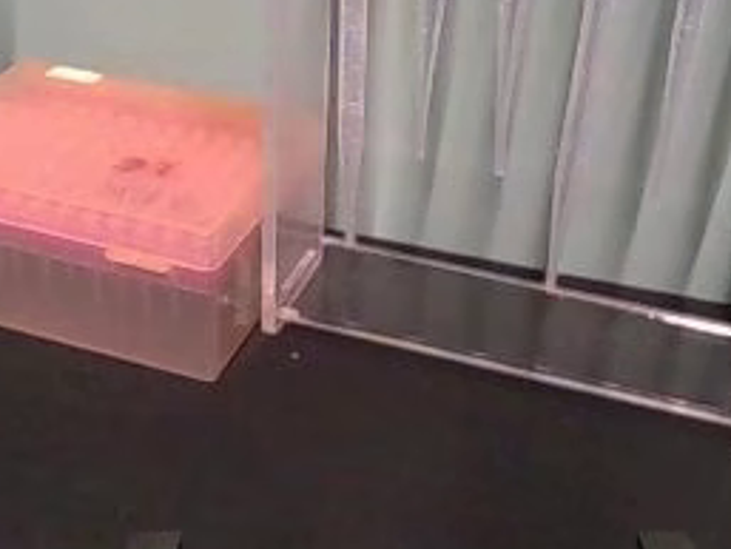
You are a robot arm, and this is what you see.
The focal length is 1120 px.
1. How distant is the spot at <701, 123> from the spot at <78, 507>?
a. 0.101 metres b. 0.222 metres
b. 0.222 metres
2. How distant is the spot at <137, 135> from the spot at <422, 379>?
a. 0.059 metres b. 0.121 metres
b. 0.121 metres
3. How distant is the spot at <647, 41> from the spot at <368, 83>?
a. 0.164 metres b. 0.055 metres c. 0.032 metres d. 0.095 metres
d. 0.095 metres
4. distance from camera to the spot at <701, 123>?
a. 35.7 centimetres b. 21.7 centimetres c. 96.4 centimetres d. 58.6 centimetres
a. 35.7 centimetres
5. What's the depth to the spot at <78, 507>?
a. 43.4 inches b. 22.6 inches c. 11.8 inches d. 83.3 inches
c. 11.8 inches
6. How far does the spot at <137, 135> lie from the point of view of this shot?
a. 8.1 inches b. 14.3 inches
b. 14.3 inches
